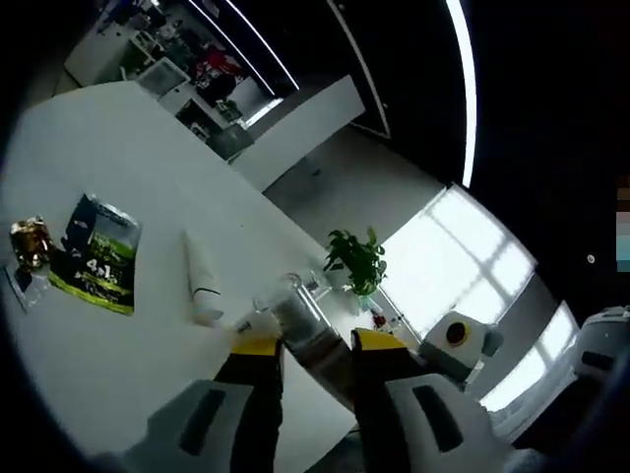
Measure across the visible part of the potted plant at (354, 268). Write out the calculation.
True size ~ 31.7 cm
Endpoints: (353, 235), (356, 294)
Apparent size = sqrt((356 - 353)**2 + (294 - 235)**2) = 59 px
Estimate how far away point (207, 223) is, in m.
0.433
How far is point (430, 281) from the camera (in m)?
2.184
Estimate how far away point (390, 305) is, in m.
2.230
